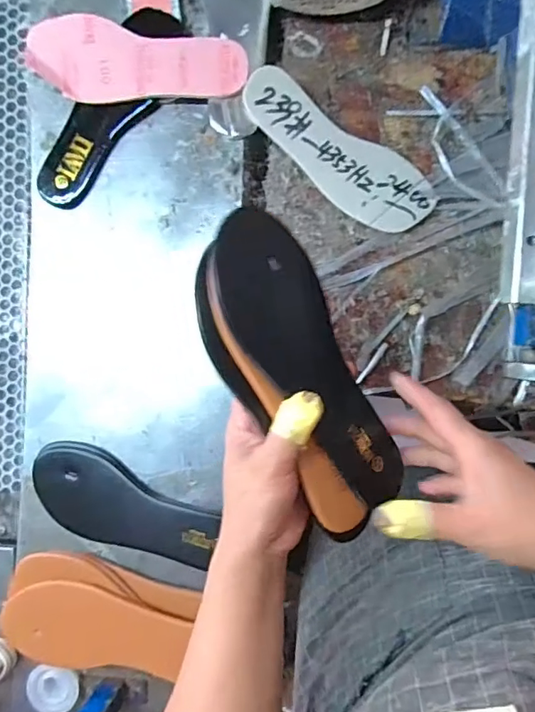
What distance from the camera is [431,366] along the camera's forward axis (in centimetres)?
55.0

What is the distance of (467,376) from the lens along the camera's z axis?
543 mm

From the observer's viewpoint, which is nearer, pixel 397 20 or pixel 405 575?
pixel 405 575

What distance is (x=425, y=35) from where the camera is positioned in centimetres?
53.9

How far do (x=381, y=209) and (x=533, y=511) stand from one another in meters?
0.351

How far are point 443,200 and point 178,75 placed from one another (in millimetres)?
309

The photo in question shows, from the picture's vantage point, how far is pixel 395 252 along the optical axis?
0.554 meters

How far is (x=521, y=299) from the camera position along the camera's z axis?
312 millimetres

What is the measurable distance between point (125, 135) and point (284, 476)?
17.02 inches

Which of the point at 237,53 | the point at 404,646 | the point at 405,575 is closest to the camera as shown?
the point at 404,646

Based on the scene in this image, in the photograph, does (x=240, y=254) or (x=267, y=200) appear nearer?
(x=240, y=254)

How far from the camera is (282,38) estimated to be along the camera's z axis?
571 millimetres

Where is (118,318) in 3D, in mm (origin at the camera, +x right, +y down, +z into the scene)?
(-169, -42, 587)

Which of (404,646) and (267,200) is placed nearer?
(404,646)

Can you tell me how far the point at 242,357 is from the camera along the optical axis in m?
0.336

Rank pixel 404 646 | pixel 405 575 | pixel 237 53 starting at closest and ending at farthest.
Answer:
pixel 404 646 < pixel 405 575 < pixel 237 53

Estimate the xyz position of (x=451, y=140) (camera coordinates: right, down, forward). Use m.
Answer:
(0.195, -0.229, 0.548)

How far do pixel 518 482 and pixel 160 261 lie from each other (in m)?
0.420

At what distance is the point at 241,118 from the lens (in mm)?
559

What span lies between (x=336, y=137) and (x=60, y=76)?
304mm

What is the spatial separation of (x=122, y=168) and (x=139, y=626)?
497mm

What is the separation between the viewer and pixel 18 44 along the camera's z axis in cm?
60.1

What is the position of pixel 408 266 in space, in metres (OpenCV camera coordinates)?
(0.152, -0.096, 0.555)
